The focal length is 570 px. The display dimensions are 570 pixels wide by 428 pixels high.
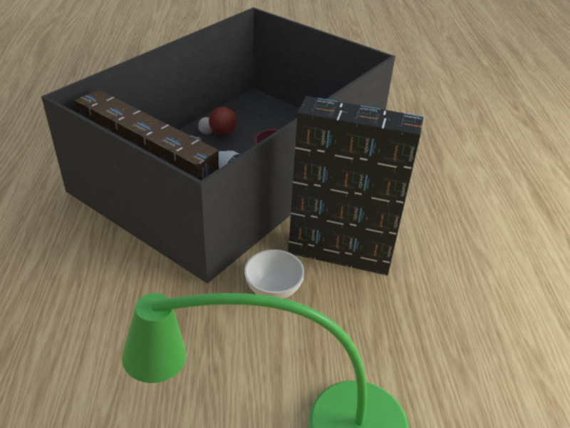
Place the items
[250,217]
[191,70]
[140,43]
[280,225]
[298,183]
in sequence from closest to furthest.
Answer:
[298,183] → [250,217] → [280,225] → [191,70] → [140,43]

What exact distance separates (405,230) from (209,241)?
0.411 metres

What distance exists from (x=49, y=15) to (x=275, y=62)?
89.0 centimetres

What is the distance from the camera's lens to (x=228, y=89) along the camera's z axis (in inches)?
57.78

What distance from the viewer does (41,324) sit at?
92.7cm

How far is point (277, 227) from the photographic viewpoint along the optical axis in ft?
3.716

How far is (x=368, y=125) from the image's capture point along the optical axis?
0.863 m

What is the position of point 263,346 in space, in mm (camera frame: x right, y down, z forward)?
(-33, 210, 915)

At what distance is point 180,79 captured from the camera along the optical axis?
131.1 cm

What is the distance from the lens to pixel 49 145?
4.296 feet

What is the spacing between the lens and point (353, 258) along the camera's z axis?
40.95 inches

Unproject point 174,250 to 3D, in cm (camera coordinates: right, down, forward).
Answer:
(-19.8, 6.6, 102.6)

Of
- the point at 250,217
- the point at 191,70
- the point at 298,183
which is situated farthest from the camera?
the point at 191,70

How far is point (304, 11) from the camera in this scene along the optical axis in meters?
1.990

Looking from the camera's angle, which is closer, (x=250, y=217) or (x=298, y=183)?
(x=298, y=183)

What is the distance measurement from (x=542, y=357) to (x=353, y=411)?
33.8cm

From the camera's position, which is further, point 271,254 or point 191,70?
point 191,70

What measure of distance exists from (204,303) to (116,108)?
572mm

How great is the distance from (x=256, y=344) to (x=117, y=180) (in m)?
0.386

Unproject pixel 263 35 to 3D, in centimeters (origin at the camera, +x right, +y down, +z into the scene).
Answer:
(-5.2, -44.5, 143.3)

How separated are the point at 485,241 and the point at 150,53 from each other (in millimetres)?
783

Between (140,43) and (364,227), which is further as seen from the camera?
(140,43)

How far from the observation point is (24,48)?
1.677 m
